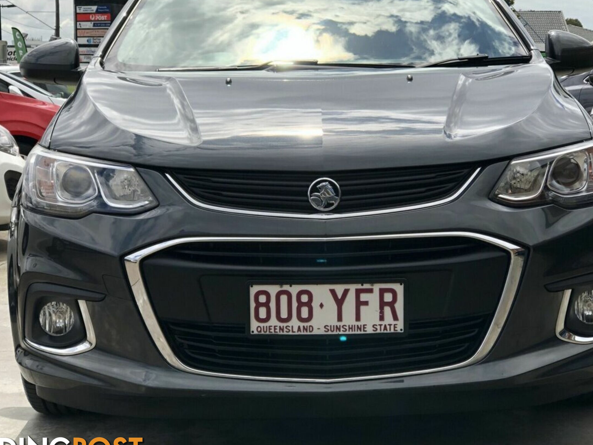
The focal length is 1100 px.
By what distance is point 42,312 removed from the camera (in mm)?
3087

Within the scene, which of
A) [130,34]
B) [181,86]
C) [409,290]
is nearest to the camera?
[409,290]

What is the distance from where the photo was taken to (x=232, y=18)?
13.6 ft

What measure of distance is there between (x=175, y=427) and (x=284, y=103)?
3.71 feet

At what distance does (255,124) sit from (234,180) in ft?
0.80

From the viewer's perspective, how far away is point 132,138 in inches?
121

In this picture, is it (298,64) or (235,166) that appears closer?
(235,166)

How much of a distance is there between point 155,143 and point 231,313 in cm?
53

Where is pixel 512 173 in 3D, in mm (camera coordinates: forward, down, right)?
(2972, -132, 588)

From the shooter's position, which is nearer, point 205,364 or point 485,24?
point 205,364

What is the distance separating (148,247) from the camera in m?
2.89

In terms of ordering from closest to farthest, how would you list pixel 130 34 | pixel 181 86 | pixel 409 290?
pixel 409 290 → pixel 181 86 → pixel 130 34

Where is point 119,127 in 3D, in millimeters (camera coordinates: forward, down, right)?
(3154, -272, -504)

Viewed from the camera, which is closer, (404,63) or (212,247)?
(212,247)

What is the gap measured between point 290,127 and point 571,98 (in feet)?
3.34

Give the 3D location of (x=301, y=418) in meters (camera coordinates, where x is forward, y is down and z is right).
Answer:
(3.37, 0.60, 0.01)

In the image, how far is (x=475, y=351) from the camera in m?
2.93

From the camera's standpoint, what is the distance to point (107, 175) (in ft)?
9.93

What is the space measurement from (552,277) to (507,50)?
1.30 meters

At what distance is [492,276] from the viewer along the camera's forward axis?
287 centimetres

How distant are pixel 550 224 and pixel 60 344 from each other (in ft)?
4.54

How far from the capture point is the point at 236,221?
2848 millimetres

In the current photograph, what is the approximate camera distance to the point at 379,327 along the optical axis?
289 cm
